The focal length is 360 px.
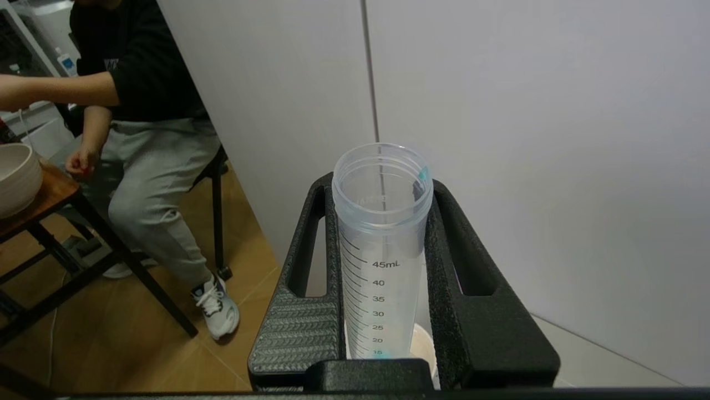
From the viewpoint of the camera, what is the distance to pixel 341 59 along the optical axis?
0.39 metres

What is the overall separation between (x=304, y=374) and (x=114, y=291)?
1.95 m

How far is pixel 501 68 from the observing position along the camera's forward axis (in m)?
0.29

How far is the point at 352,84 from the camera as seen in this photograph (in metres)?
0.40

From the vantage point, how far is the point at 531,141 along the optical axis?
12.22 inches

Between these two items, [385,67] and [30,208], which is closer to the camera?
[385,67]

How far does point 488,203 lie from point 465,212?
0.123 feet

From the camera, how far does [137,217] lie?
108.1cm

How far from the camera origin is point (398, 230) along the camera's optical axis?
109 millimetres

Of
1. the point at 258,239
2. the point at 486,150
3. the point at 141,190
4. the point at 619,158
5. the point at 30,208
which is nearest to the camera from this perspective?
the point at 619,158

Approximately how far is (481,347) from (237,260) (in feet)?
5.56

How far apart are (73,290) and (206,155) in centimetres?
56.7

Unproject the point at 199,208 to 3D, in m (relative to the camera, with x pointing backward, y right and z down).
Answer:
(-1.956, -0.833, 0.058)

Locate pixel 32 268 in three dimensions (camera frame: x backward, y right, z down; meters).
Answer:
(-1.821, -1.640, 0.362)

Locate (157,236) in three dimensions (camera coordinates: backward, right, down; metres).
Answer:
(-1.137, -0.621, 0.124)

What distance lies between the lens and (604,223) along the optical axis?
12.47 inches

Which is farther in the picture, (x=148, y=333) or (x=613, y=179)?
(x=148, y=333)

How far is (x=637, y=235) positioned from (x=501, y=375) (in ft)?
1.07

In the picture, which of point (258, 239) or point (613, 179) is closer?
point (613, 179)

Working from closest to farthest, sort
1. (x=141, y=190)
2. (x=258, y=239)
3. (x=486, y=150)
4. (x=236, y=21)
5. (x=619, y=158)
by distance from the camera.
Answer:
1. (x=619, y=158)
2. (x=486, y=150)
3. (x=236, y=21)
4. (x=141, y=190)
5. (x=258, y=239)

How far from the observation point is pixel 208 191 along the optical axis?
204.5cm

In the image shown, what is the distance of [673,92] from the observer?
0.23m

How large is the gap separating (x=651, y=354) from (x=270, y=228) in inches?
30.84
